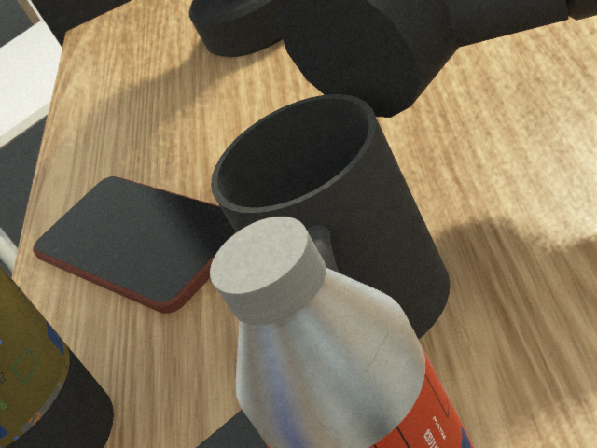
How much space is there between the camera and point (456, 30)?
41.2 cm

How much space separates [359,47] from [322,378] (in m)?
0.177

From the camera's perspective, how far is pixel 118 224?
1.949 feet

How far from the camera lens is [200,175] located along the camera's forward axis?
61.3cm

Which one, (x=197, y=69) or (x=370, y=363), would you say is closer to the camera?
(x=370, y=363)

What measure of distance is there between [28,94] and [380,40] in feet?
5.425

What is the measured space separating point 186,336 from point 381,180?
0.158 m

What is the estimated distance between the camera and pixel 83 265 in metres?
0.576

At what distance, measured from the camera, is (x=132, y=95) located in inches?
29.22

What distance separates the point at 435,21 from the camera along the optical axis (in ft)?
1.311

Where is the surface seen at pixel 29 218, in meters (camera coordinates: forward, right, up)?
(0.666, -0.181, 0.003)

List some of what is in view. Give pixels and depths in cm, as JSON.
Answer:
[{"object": "bottle", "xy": [326, 351], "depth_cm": 27.5}]

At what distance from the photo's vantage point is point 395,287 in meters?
0.414

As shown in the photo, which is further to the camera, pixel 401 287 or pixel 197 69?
pixel 197 69

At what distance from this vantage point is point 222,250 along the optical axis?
28.4 cm

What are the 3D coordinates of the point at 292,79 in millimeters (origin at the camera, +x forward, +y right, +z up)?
(656, -4, 95)

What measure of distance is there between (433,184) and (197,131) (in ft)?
0.678

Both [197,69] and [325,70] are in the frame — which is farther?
[197,69]
